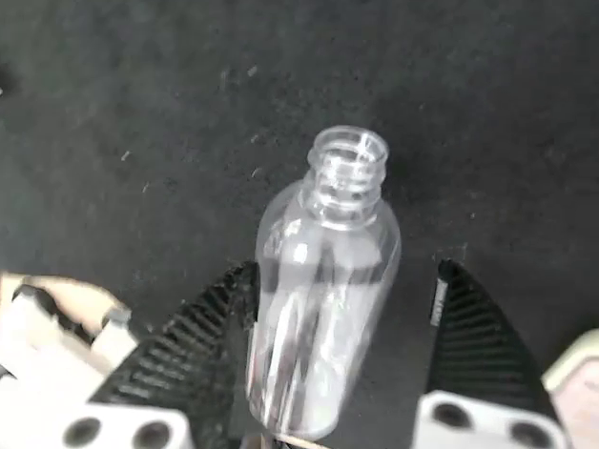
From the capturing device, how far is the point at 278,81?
12.2 cm

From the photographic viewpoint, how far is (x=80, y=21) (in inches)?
5.00

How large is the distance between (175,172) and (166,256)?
0.150 feet

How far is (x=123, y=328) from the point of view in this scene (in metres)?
0.222

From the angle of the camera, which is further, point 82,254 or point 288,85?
point 82,254

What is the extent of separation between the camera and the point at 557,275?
0.137 m

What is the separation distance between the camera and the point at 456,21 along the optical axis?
0.102 meters

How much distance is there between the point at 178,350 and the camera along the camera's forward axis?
0.315 feet

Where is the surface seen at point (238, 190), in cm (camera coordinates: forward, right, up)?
(14.9, -2.1, 1.2)

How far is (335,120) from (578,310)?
0.101 m

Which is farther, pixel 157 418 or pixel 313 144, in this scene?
pixel 313 144

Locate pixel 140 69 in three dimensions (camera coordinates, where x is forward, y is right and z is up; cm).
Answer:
(13.1, -4.8, 4.7)

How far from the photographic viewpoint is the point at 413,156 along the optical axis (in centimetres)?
12.6

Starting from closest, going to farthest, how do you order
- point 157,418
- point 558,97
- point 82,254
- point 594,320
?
1. point 157,418
2. point 558,97
3. point 594,320
4. point 82,254

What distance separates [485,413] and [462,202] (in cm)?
6.9

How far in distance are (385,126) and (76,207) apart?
0.424ft

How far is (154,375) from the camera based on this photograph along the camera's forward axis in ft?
0.292

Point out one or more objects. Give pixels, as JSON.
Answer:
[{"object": "topless clear bottle", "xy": [320, 328]}]
